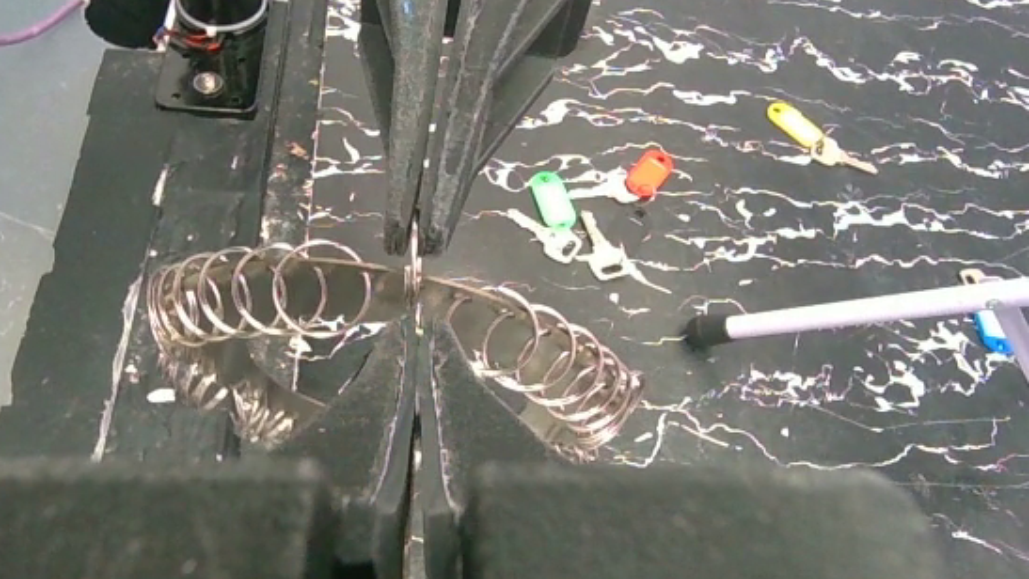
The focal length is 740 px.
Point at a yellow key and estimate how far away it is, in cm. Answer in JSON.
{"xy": [785, 113], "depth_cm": 58.2}
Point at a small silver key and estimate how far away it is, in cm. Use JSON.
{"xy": [826, 151], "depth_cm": 56.8}
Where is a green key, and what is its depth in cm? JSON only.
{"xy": [546, 185], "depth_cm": 50.9}
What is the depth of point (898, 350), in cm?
47.7
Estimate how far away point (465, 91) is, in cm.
15.0
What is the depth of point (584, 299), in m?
0.468
